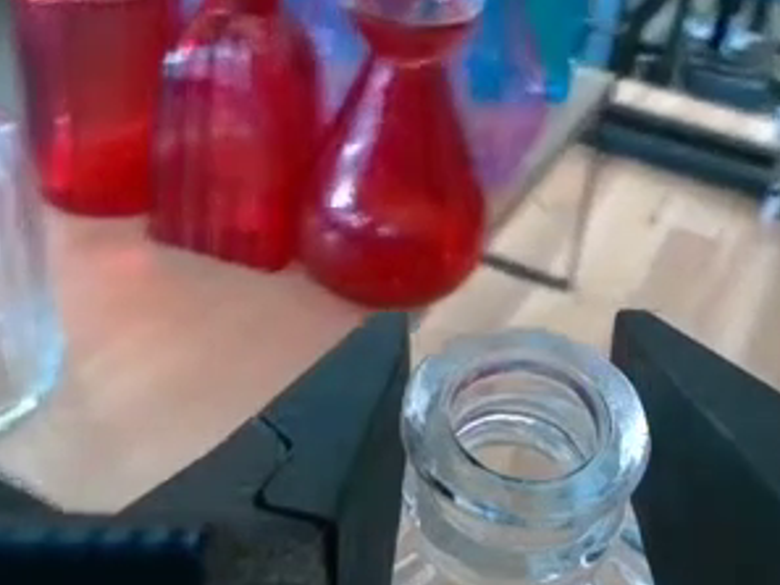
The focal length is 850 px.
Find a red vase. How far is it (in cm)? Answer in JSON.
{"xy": [397, 208], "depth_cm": 27.4}
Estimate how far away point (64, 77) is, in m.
0.291
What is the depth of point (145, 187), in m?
0.318
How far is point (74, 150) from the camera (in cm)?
30.4
